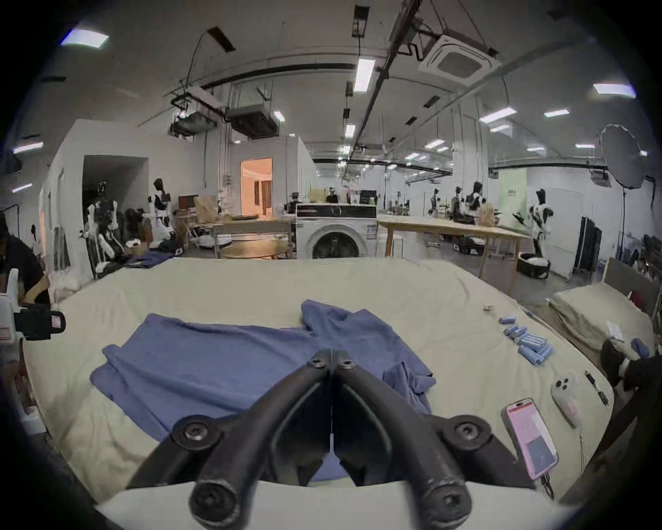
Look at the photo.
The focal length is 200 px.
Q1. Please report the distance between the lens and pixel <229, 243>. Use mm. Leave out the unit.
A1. 3702

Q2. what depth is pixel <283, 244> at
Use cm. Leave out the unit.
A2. 190.9

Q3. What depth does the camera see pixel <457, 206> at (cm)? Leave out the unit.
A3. 429.6

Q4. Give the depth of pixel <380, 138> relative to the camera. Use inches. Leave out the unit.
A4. 287.0

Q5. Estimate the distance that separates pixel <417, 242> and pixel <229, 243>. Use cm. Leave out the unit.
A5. 436.9

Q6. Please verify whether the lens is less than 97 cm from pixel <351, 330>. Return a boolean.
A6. True

